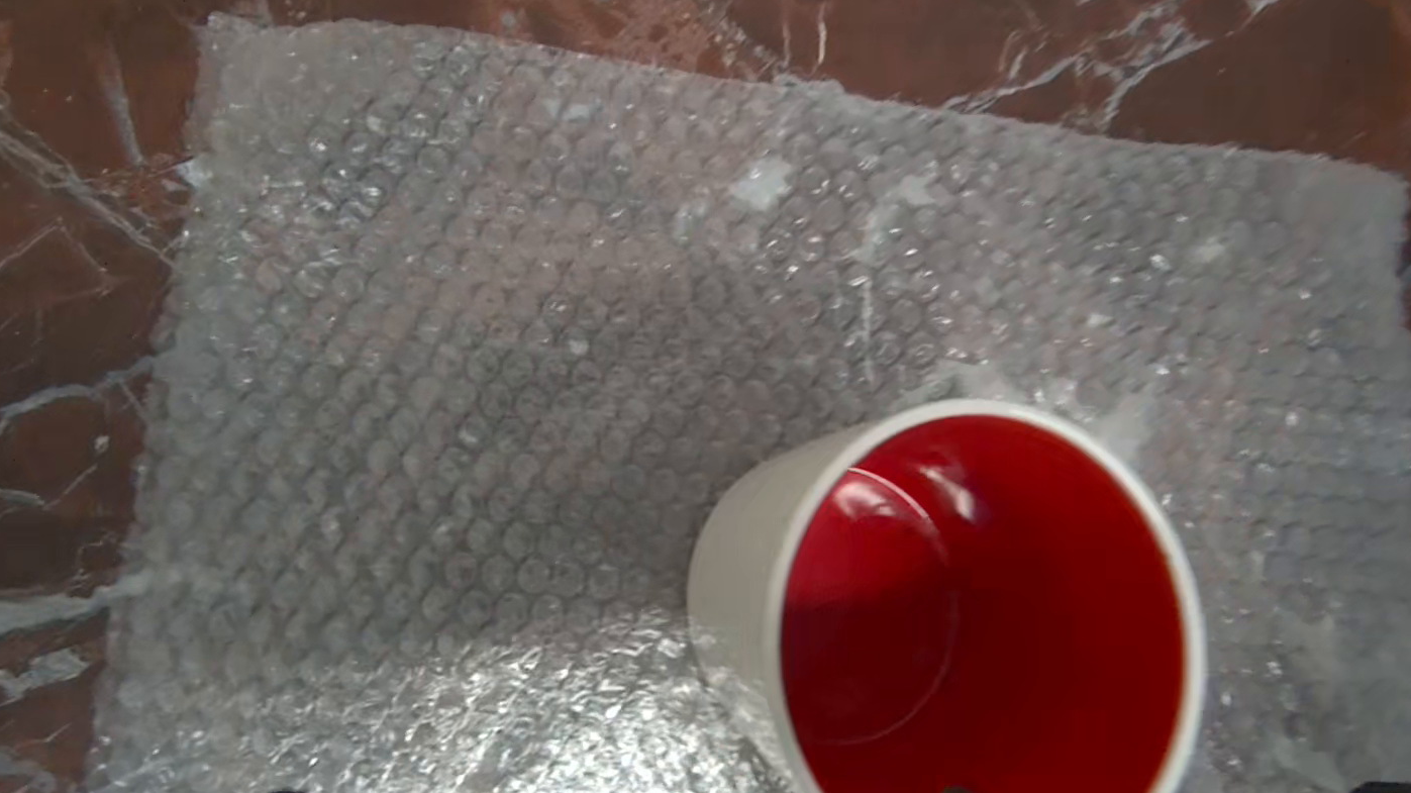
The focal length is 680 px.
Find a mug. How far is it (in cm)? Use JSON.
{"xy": [986, 634], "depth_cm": 18.4}
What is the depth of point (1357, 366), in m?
0.230
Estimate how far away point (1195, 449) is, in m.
0.221
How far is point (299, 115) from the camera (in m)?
0.206
